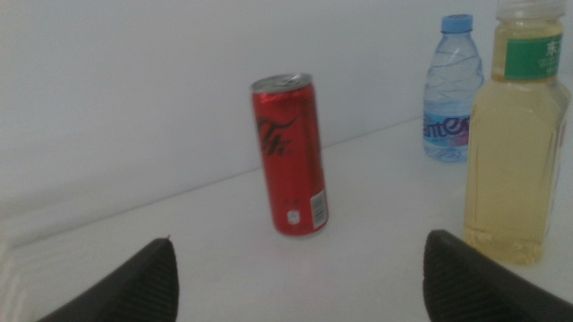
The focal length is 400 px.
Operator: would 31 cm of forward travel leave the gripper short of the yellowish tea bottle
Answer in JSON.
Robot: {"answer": false}
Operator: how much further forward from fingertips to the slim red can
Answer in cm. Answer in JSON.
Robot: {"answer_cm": 21.7}
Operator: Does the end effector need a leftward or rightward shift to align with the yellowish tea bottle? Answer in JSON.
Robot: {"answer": "right"}
